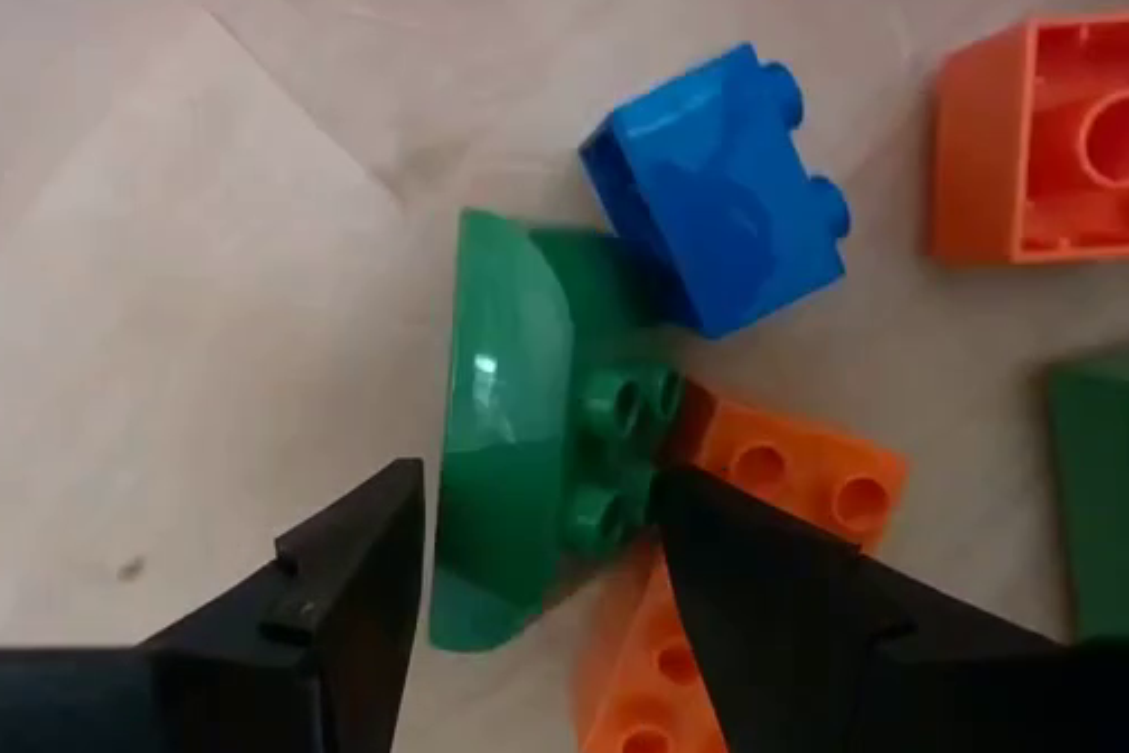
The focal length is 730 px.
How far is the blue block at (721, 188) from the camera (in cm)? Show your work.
Real size ≈ 3.1 cm
Edge pixels: (668, 82), (781, 308)
Size in the image = √((781 − 668)² + (308 − 82)²) = 253 px
Depth = focal length × real size ÷ size in the image = 730 × 3.1 ÷ 253 = 8.9 cm
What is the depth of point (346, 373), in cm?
12.4
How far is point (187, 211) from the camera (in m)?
0.120
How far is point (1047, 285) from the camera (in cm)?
11.8
